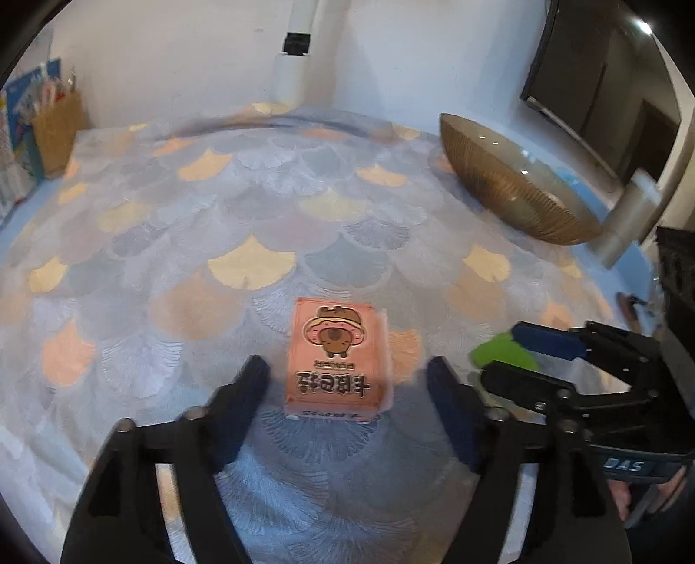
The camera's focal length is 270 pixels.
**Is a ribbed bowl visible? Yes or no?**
Yes.

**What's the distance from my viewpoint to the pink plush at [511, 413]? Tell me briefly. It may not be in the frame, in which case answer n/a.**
n/a

